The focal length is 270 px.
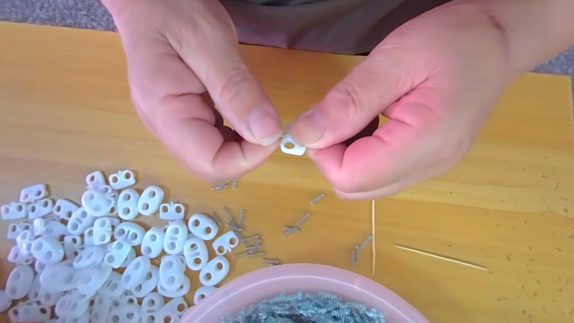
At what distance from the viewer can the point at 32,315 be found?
185mm

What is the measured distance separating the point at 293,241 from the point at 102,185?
0.493 feet

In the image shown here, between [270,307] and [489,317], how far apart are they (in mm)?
147

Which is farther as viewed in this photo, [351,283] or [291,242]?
[291,242]

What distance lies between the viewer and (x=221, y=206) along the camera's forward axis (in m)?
0.197

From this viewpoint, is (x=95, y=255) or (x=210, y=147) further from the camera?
(x=95, y=255)

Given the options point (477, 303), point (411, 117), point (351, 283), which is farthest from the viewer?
point (477, 303)

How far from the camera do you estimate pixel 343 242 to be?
0.190 meters

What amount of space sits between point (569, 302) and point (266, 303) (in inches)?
8.01

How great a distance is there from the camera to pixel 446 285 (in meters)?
0.185

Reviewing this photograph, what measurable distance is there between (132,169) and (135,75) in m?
0.116

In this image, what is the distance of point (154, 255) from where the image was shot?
0.618ft

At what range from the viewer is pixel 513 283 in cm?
18.1

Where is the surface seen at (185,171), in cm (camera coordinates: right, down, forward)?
(-7.8, 0.7, 20.5)

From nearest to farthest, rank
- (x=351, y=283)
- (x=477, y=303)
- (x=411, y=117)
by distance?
(x=411, y=117), (x=351, y=283), (x=477, y=303)

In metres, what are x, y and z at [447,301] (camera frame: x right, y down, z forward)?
(0.110, 0.096, 0.182)

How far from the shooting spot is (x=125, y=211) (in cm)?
19.4

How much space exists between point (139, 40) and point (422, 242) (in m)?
0.208

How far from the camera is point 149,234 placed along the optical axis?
7.41 inches

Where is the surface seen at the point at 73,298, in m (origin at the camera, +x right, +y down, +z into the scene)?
(-0.143, 0.092, 0.178)

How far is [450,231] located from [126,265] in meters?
0.232

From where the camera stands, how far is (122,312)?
18.2 centimetres
